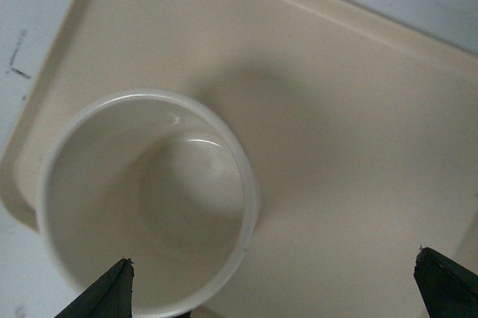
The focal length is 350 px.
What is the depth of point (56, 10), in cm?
23.5
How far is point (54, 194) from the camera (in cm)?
14.5
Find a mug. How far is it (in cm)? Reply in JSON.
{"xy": [147, 182], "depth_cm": 22.7}
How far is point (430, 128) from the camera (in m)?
0.204
